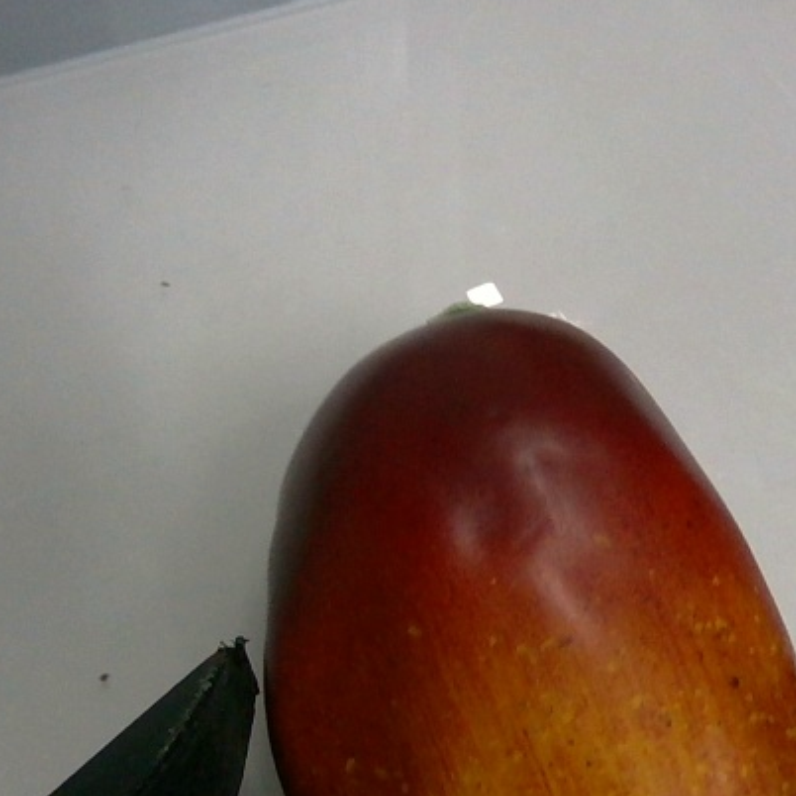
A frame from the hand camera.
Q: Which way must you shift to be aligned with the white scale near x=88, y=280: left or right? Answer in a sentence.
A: In this image, the white scale near x=88, y=280 sits on the gripper's left.
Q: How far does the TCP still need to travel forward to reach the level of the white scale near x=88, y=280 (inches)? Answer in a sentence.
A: Moving straight along its axis, the tool tip reaches the level of the white scale near x=88, y=280 after 3.3 inches.
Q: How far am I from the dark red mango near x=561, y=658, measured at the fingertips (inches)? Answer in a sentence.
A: Distance from the claw tips to the dark red mango near x=561, y=658 is estimated at 1.1 inches.
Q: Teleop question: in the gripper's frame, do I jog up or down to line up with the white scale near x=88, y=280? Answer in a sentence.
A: In the gripper's own frame, pointing straight at the white scale near x=88, y=280 requires the gripper to move up.
